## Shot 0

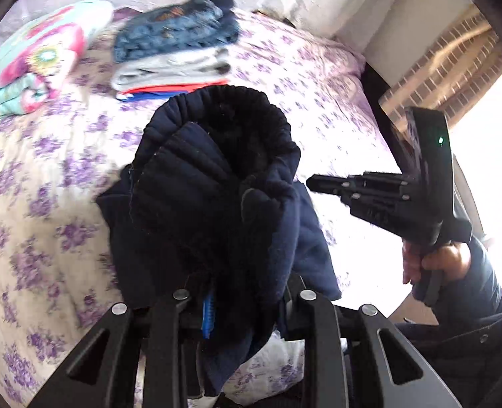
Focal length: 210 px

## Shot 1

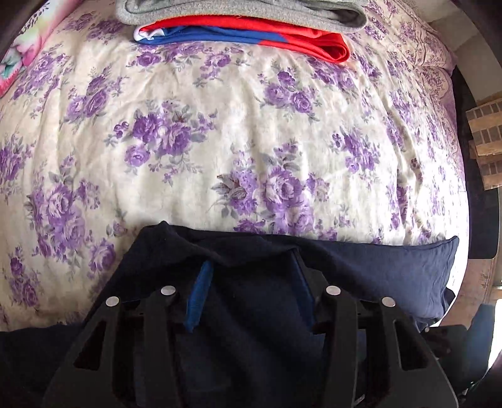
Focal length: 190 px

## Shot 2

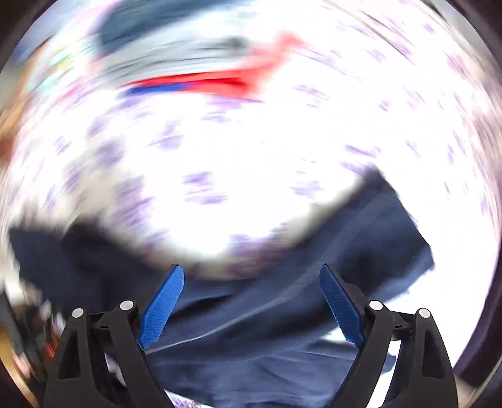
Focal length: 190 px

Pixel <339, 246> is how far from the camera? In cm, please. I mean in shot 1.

17.4

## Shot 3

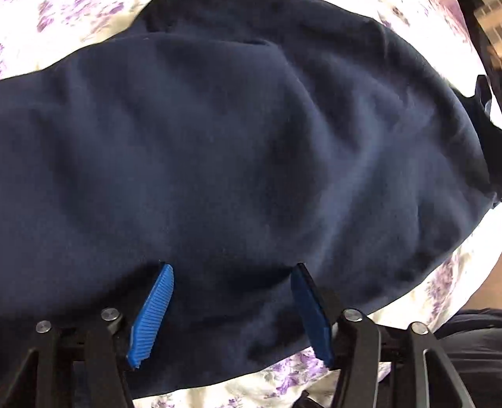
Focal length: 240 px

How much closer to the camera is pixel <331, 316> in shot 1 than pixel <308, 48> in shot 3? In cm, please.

6.7

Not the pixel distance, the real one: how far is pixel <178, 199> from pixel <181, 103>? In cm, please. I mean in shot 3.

4.6

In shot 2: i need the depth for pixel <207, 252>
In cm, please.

20.5

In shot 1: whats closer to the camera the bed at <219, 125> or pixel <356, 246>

bed at <219, 125>

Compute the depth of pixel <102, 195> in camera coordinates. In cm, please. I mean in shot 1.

11.9

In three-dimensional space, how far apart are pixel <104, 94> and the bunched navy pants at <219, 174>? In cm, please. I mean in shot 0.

36.1

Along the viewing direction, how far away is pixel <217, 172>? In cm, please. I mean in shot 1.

14.8

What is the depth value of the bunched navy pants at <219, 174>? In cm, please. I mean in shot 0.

11.5

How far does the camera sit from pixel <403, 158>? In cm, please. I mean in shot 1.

22.5

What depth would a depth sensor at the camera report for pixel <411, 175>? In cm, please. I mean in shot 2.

19.4

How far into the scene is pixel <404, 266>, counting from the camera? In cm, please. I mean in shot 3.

13.8

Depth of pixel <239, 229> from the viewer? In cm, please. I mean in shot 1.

15.2

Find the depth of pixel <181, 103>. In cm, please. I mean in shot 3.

10.4

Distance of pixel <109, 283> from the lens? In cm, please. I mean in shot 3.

9.0

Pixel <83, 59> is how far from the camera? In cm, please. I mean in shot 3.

9.0

